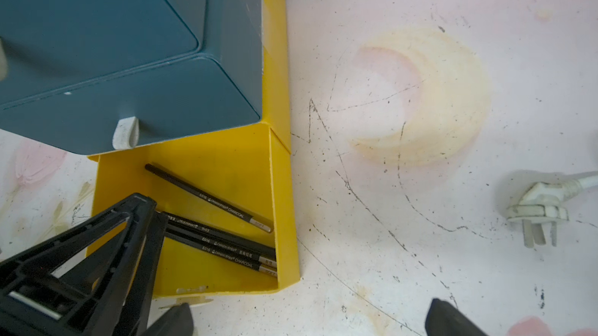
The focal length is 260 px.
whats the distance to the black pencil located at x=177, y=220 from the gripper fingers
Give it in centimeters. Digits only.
23
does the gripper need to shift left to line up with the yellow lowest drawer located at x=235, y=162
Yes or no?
Yes.
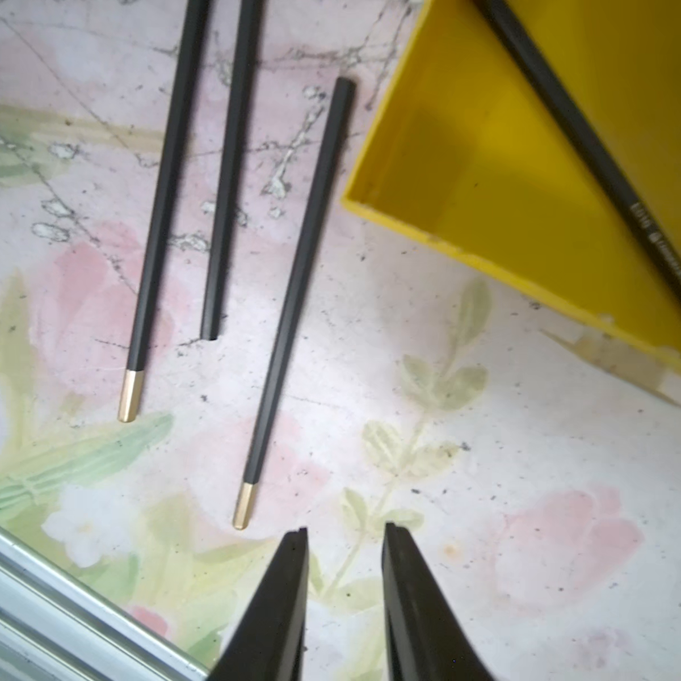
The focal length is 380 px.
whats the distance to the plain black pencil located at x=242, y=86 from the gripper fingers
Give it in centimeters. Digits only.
14
